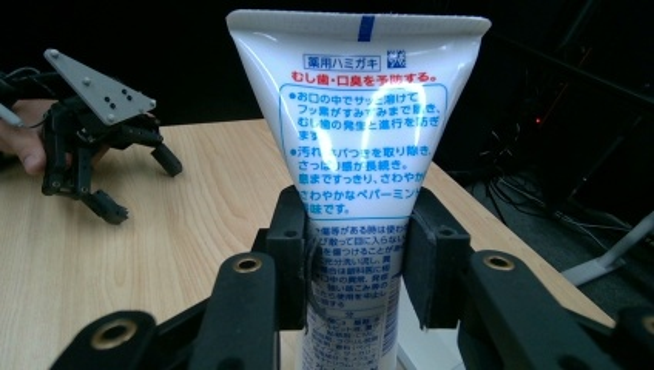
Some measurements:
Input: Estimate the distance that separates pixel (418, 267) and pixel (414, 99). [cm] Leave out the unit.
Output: 4.0
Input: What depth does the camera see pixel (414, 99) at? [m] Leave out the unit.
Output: 0.079
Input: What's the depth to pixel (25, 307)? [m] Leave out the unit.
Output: 0.272
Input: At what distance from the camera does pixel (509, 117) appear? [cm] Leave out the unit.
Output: 164.2
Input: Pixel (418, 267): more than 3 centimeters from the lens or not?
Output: Yep.
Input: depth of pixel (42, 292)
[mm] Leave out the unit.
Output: 283
